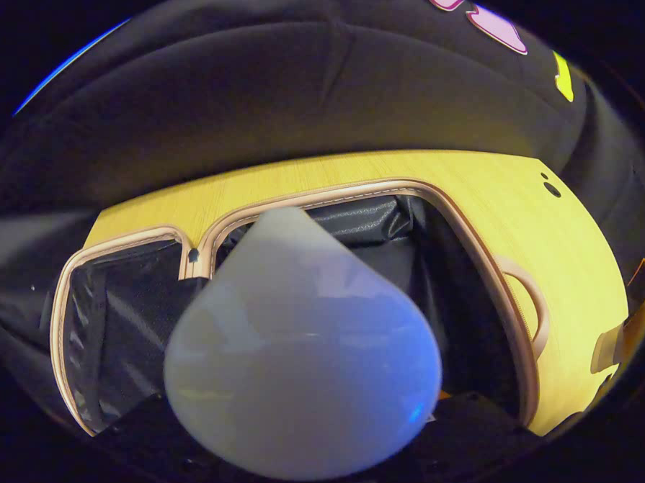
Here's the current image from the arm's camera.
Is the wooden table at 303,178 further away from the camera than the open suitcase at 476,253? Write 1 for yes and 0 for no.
1

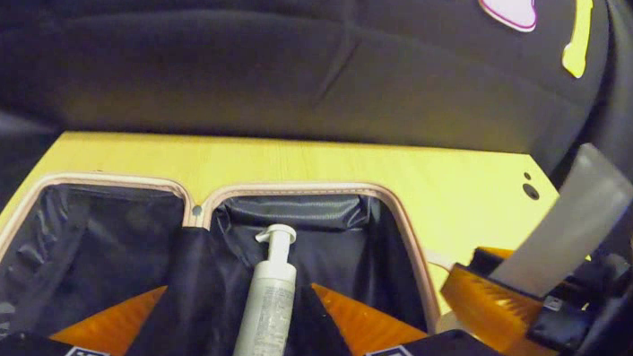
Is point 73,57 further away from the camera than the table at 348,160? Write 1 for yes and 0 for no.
0

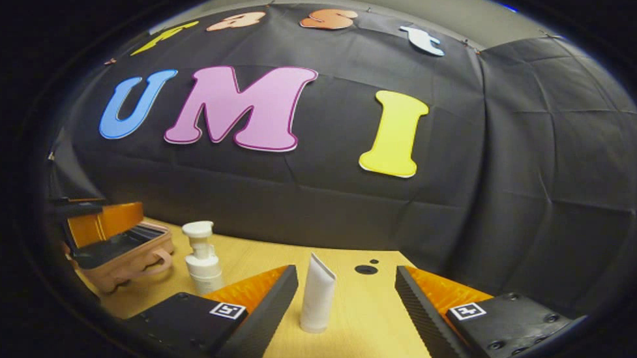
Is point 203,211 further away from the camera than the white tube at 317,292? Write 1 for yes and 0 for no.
1

